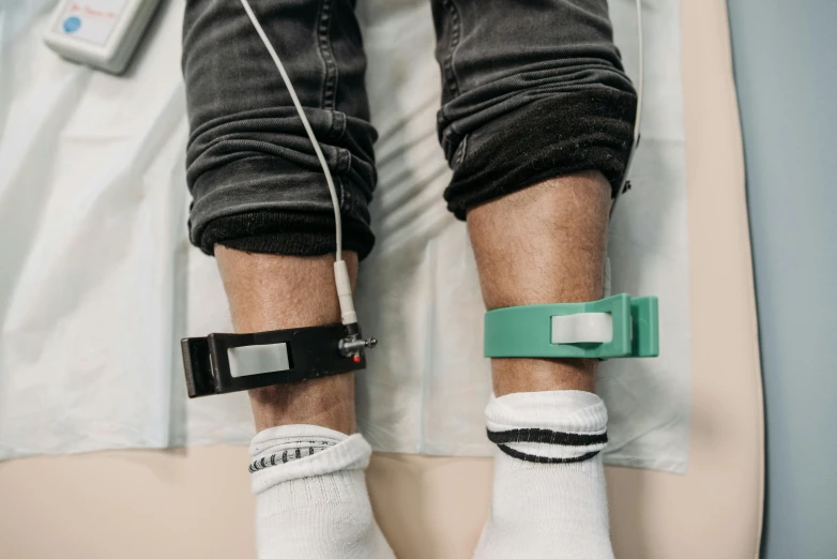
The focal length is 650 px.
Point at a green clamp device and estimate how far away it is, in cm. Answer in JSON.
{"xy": [576, 330], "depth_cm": 47.0}
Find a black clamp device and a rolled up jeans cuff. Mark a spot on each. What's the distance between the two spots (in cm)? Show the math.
Black clamp device: at (270, 358), depth ≈ 47.3 cm
Rolled up jeans cuff: at (543, 146), depth ≈ 49.5 cm
Difference in the image plane ≈ 25.6 cm
Depth difference = 49.5 - 47.3 = 2.2 cm
Distance = √(difference in the image plane² + depth difference²) = √(25.6² + 2.2²) = 25.7 cm
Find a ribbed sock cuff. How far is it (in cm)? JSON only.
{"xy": [309, 464], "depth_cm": 48.3}
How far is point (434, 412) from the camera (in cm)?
60.9
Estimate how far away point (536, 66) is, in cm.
51.9
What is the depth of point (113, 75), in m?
0.701
